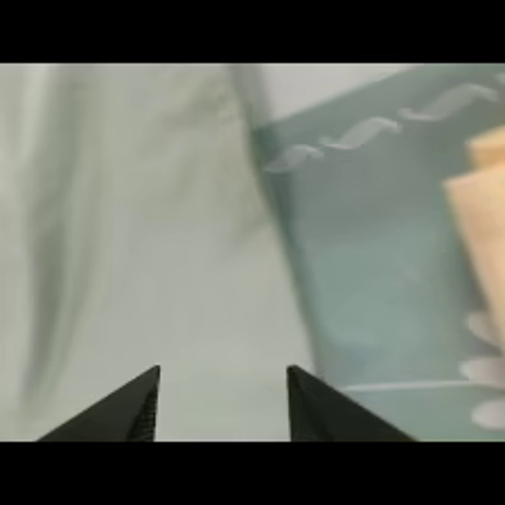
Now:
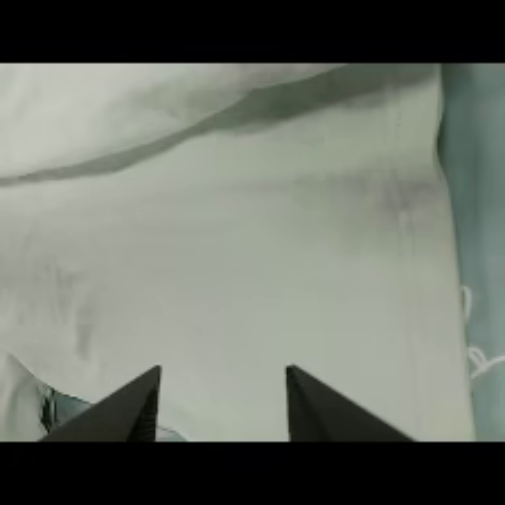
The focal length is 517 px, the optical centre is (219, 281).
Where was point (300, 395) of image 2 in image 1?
on the gripper
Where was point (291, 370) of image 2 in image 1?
on the gripper
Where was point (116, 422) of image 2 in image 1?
on the gripper
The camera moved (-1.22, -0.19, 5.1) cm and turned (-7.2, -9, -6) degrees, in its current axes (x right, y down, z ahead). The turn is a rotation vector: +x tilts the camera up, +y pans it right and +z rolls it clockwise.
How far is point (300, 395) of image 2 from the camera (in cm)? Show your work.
Match in image 1: it moves with the camera, so can't triangulate
Depth by eye ≈ 17.2 cm
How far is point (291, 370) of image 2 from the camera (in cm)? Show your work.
Match in image 1: it moves with the camera, so can't triangulate
Depth by eye ≈ 19.1 cm
